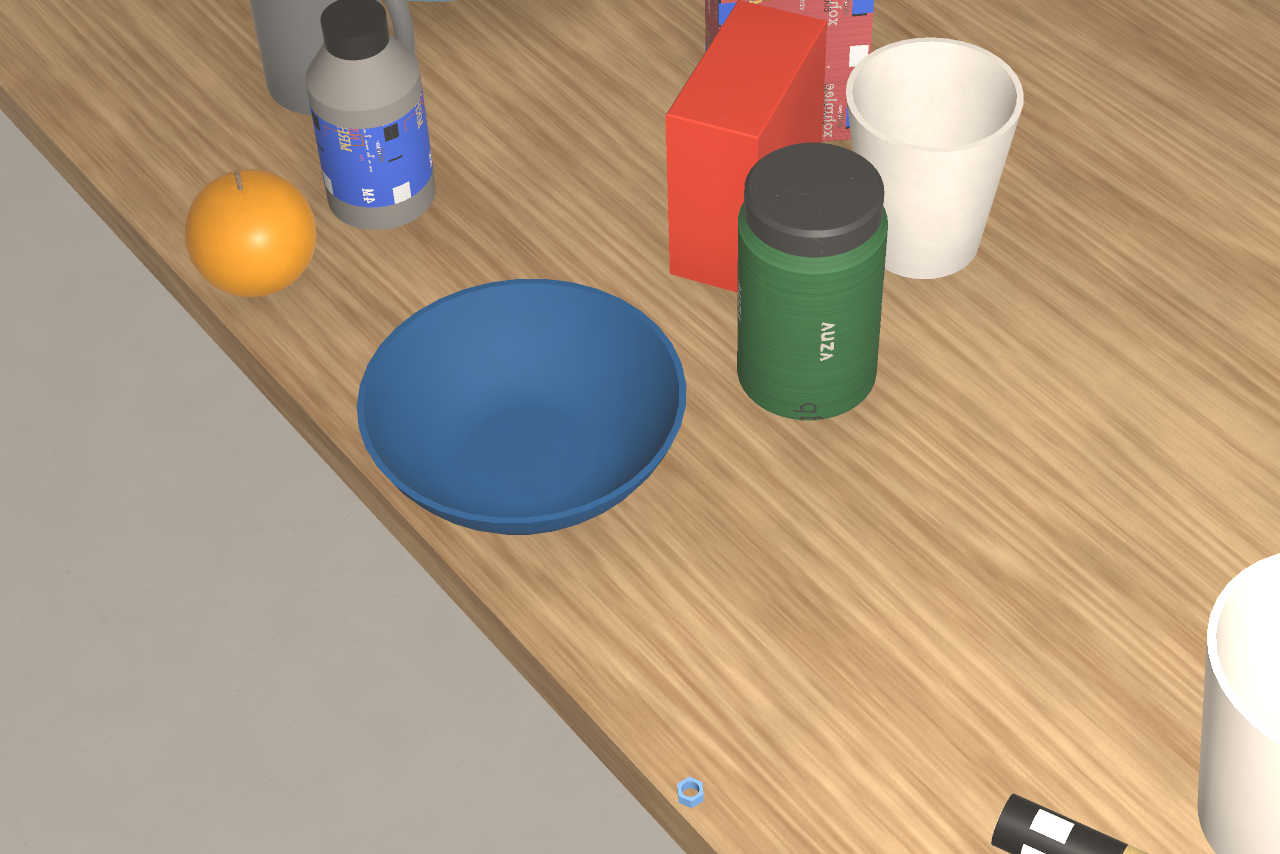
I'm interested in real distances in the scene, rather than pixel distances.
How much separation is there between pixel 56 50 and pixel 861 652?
56.4cm

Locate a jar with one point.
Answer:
[810,280]

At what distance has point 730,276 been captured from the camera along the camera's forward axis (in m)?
1.00

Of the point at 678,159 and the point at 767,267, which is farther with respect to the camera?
the point at 678,159

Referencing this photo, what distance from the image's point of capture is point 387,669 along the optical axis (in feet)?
6.00

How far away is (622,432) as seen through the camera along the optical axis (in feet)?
3.10

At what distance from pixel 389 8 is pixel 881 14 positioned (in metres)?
0.27

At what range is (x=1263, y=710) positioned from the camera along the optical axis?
2.691 ft

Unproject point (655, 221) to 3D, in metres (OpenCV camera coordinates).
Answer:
(0.007, -0.099, 1.046)

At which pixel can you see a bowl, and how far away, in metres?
(522,405), 0.963 metres

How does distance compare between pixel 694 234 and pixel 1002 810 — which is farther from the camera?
pixel 694 234

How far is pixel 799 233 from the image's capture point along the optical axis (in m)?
0.87

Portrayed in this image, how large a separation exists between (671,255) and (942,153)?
14.2 cm

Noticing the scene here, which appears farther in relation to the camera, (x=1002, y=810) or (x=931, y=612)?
(x=931, y=612)

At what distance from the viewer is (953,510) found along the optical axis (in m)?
0.92

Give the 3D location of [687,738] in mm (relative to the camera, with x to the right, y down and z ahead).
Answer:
(19, 123, 850)

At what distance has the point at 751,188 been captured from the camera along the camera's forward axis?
0.89m

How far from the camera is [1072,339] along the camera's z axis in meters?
0.99

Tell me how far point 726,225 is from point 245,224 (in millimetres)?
218
